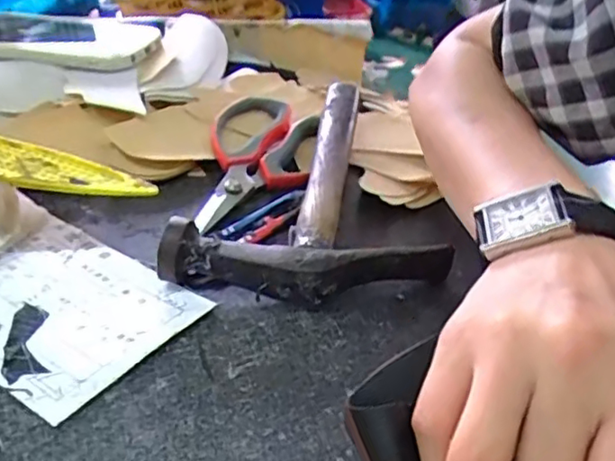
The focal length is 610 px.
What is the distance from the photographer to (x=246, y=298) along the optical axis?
31.0 cm

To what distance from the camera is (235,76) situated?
55.3 cm

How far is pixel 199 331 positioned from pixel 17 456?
9.1 cm

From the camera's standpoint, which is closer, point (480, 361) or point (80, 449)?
point (480, 361)

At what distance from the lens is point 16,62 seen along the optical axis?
515 millimetres

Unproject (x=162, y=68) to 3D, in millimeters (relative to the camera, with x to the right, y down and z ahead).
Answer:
(-115, -128, 485)

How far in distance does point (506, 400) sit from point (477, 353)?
1.9 centimetres

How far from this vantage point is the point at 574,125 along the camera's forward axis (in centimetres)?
29.2

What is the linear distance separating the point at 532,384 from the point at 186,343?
161 mm

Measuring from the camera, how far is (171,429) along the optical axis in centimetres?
24.0

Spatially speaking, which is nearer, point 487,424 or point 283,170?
point 487,424

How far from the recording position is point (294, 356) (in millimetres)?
278

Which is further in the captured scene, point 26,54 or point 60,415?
point 26,54

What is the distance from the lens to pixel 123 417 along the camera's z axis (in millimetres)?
244

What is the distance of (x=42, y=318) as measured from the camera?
287 millimetres

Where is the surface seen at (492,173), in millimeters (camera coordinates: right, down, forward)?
(85, -26, 282)

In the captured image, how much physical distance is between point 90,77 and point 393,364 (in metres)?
0.40

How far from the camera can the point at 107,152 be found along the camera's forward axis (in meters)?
0.41

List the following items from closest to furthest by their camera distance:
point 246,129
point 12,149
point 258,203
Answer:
point 12,149 → point 258,203 → point 246,129

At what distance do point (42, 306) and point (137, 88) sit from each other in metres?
0.23

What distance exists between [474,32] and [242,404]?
0.823ft

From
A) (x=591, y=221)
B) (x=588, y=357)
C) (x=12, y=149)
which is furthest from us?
(x=12, y=149)

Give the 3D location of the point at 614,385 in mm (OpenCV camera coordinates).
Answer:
(83, 42, 166)
